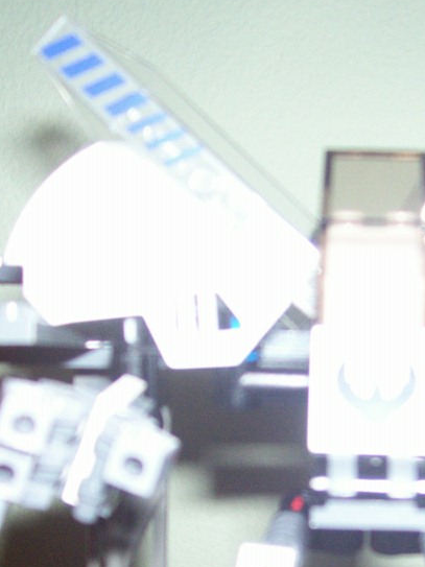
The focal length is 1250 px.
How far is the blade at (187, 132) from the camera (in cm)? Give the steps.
Edge pixels: (34, 45), (315, 216)
Physical size ≈ 5.2 cm
Size in pixels = sqrt((315 - 34)^2 + (216 - 45)^2) = 329 px
Distance = focal length * physical size / size in pixels = 1250 * 5.2 / 329 = 19.8 cm
